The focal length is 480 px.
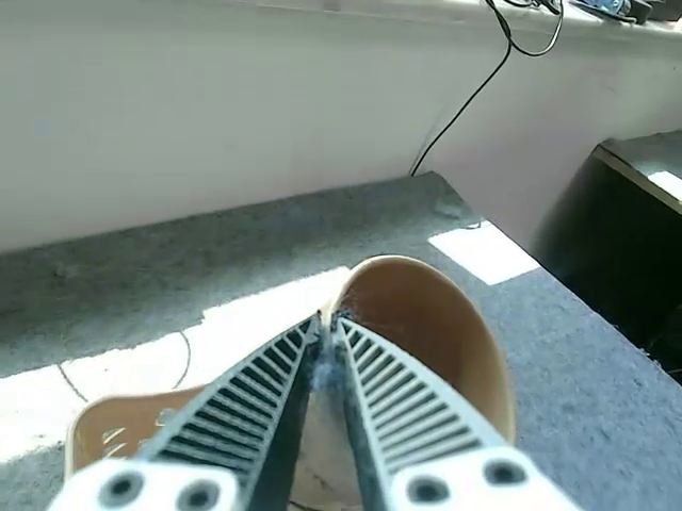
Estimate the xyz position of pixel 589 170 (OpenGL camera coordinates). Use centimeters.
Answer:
(62.3, 21.0, -121.1)

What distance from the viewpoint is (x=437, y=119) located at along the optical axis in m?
0.704

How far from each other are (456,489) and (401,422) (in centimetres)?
2.2

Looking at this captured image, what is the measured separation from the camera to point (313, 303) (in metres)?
0.505

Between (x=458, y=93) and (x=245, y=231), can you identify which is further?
(x=458, y=93)

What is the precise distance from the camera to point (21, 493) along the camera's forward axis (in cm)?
31.0

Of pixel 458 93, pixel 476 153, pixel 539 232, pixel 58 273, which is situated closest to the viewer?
pixel 58 273

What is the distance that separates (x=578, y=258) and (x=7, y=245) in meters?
1.424

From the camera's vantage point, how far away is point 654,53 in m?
0.971

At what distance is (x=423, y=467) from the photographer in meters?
0.078

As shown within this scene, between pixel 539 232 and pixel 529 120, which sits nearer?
pixel 529 120

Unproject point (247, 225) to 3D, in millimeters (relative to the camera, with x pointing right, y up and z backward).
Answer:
(-111, 35, -569)

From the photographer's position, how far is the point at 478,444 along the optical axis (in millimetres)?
86

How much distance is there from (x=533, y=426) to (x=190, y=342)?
0.333 metres

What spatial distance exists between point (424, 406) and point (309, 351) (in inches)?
1.59

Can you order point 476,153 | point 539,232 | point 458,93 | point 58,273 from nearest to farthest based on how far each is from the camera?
point 58,273 < point 458,93 < point 476,153 < point 539,232

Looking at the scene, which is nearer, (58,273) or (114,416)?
(114,416)

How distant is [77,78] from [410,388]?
39.6 centimetres

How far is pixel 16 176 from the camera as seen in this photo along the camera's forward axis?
1.341ft

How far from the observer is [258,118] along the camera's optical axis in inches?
20.31

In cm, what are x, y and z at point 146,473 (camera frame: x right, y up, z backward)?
(-3.1, -3.5, -7.6)

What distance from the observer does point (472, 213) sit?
2.396 feet

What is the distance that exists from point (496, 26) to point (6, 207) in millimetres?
578
